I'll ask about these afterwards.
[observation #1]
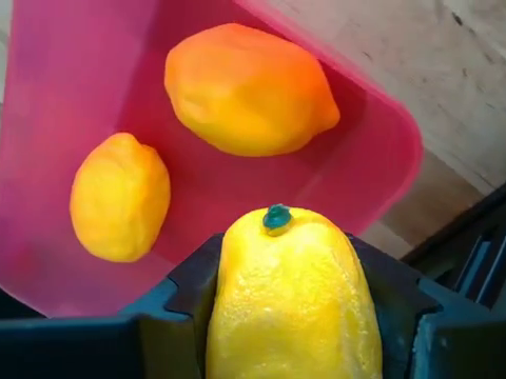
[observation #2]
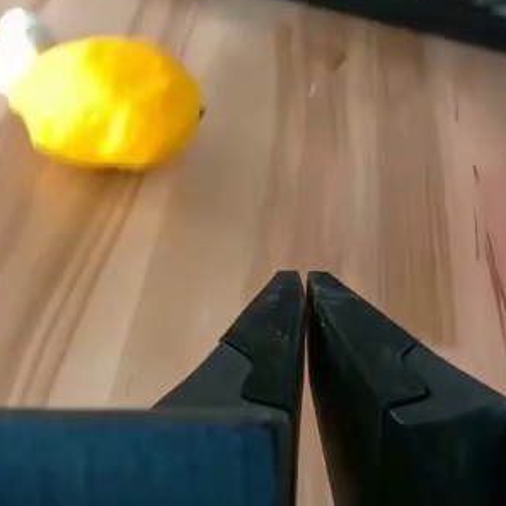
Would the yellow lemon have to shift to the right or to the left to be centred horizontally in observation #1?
right
